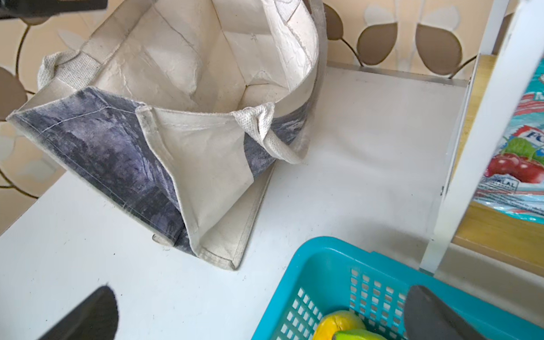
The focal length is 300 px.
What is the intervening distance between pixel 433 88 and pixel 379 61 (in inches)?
4.72

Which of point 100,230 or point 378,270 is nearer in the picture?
point 378,270

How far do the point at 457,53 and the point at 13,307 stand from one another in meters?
0.814

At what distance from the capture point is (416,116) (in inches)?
19.10

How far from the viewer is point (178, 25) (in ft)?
1.366

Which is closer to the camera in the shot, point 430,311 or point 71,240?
point 430,311

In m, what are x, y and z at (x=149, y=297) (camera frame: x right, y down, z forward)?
(-0.170, 0.162, 0.427)

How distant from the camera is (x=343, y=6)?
532mm

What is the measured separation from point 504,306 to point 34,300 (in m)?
0.625

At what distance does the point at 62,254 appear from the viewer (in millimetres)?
511

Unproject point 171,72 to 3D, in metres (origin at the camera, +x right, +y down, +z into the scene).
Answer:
(-0.149, -0.137, 0.424)

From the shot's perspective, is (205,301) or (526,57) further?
(205,301)

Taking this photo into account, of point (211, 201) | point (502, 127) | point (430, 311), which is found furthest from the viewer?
point (211, 201)

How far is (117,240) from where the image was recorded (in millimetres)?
495

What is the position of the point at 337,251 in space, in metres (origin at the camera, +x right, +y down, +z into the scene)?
(0.060, 0.068, 0.289)

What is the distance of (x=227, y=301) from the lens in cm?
39.9

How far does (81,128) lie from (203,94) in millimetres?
243

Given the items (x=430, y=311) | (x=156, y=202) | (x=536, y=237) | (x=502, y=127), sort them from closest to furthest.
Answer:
(x=430, y=311) → (x=502, y=127) → (x=536, y=237) → (x=156, y=202)

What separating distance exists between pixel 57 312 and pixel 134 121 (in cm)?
35.1

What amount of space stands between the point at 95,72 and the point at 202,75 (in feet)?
0.593

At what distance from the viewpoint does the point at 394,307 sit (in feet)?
0.952

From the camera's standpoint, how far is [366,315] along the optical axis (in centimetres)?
32.5

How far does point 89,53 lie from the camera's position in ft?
1.066
